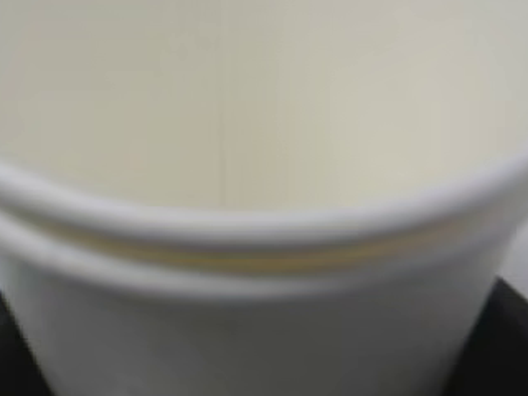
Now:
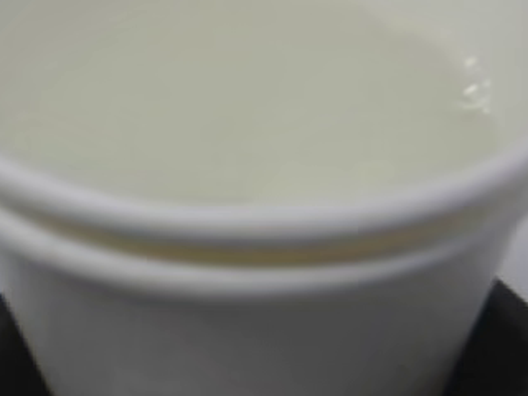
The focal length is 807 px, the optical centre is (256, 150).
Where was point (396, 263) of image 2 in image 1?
moved
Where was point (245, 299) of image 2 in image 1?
moved
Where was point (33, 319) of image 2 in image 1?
on the gripper
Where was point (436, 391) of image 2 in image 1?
on the gripper
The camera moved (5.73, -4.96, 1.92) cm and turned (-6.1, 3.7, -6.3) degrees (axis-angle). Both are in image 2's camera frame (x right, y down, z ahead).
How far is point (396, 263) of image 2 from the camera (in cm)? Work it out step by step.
Match in image 1: it moved, so can't triangulate
Depth by eye: about 6.8 cm
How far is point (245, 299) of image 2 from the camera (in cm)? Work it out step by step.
Match in image 1: it moved, so can't triangulate
Depth by eye: about 6.6 cm
